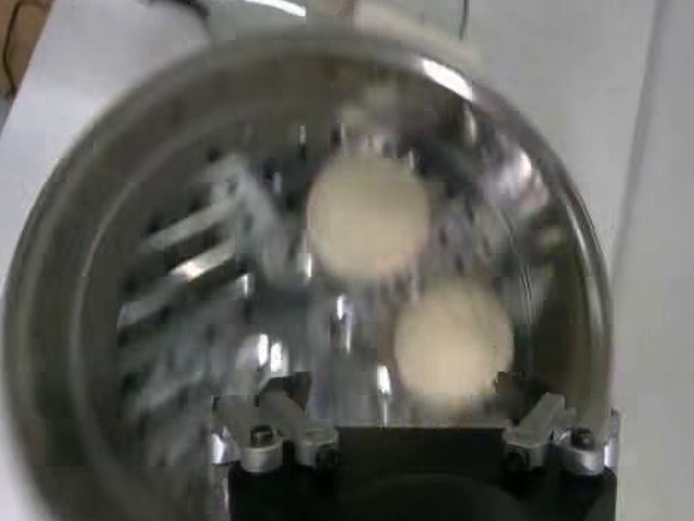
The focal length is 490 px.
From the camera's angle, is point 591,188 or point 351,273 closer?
point 351,273

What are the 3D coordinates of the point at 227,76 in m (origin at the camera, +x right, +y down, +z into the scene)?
(-0.059, -0.091, 0.246)

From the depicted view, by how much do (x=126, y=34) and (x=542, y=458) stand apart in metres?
0.469

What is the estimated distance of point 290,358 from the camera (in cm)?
29.3

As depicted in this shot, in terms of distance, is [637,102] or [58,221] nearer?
[58,221]

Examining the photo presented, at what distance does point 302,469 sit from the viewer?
143 mm

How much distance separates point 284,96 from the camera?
29.9cm

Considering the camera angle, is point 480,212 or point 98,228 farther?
point 480,212

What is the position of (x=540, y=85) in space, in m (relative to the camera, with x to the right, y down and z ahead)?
(0.213, -0.193, 0.519)

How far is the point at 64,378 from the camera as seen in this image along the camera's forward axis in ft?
0.798

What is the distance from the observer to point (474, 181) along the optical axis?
0.320 meters

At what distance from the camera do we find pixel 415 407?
30.0cm

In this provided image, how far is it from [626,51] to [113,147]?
0.575 metres

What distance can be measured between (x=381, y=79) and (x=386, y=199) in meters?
0.071

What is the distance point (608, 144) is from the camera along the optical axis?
530 mm

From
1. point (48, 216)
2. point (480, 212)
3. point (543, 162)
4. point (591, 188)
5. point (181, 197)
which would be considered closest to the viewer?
point (48, 216)

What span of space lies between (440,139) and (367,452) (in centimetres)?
22.2

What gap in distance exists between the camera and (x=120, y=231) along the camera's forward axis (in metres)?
0.276

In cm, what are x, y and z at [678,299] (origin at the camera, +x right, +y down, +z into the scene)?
(31.2, 3.7, 43.1)

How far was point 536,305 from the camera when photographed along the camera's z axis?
0.297m

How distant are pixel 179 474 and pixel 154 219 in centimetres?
14.4

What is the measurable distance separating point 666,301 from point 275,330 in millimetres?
382

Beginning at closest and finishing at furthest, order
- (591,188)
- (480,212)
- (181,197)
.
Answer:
(181,197) → (480,212) → (591,188)
